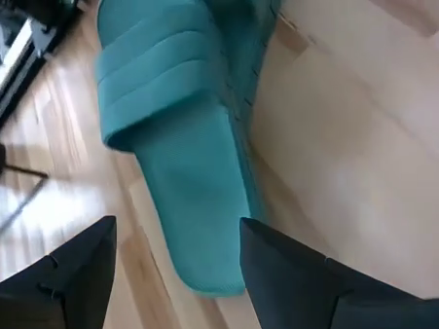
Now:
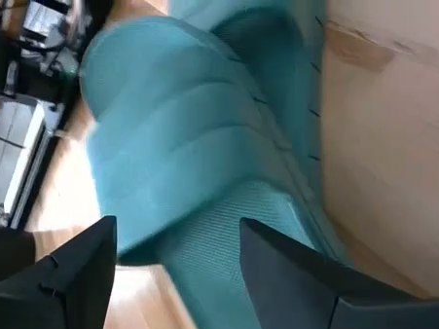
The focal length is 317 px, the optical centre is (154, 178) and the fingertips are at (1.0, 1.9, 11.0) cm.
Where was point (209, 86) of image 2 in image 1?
[192, 33]
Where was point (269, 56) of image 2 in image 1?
[236, 28]
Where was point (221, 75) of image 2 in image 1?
[202, 28]
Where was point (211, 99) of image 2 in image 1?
[192, 42]
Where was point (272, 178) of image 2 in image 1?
[220, 95]
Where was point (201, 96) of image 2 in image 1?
[185, 39]
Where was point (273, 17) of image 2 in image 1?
[243, 1]
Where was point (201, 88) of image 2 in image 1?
[186, 33]
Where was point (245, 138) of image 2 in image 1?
[208, 68]
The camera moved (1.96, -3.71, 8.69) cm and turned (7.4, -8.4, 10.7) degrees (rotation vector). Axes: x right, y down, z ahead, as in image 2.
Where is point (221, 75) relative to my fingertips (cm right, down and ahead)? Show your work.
Same point in image 1: (202, 28)
Lens distortion: small, but the point shifts too little to triangulate reliably
Estimated depth: about 16.4 cm
Right of the camera = (x - centre x) * depth / focal length = (221 - 154) * 16.4 / 317 = 3.5 cm
Down from the camera = (y - centre y) * depth / focal length = (75 - 178) * 16.4 / 317 = -5.3 cm
From the fingertips = (right, down, depth) - fingertips = (3.5, -5.3, 16.4) - (1.0, 1.9, 11.0) = (2.5, -7.2, 5.4) cm
Would the fingertips close on that exact spot? no
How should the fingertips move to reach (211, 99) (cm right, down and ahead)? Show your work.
Same point in image 1: (192, 42)
Lens distortion: small, but the point shifts too little to triangulate reliably
Estimated depth: about 15.6 cm
Right of the camera = (x - centre x) * depth / focal length = (211 - 154) * 15.6 / 317 = 2.8 cm
Down from the camera = (y - centre y) * depth / focal length = (99 - 178) * 15.6 / 317 = -3.9 cm
From the fingertips = (right, down, depth) - fingertips = (2.8, -3.9, 15.6) - (1.0, 1.9, 11.0) = (1.8, -5.8, 4.6) cm
Would the fingertips close on that exact spot? no
